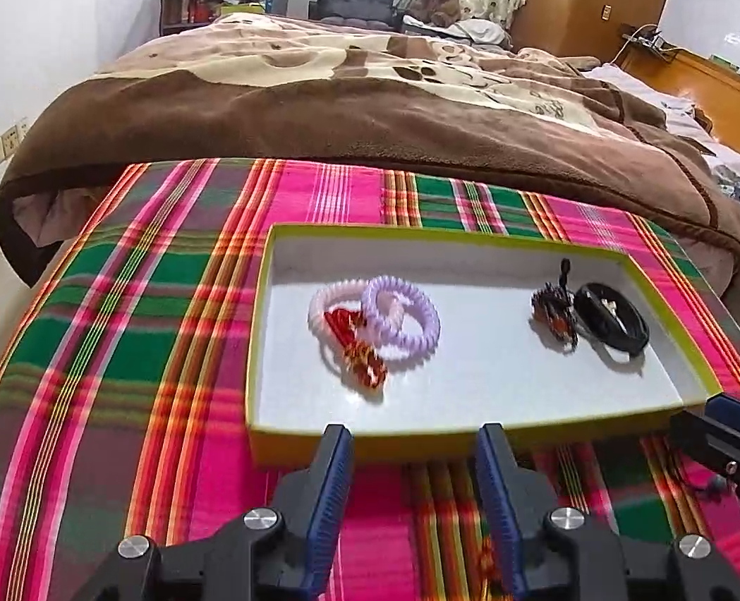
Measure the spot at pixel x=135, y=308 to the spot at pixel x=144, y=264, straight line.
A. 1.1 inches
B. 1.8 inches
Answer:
B. 1.8 inches
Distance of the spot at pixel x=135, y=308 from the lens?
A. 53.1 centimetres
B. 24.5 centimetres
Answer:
B. 24.5 centimetres
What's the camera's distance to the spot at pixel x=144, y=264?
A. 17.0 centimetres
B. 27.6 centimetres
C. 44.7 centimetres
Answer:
B. 27.6 centimetres
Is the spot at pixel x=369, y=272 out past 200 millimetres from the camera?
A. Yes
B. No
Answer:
A. Yes
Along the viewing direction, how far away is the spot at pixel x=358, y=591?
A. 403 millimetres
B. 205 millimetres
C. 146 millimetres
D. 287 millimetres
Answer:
C. 146 millimetres
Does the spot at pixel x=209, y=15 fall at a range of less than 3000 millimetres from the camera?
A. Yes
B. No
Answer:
A. Yes
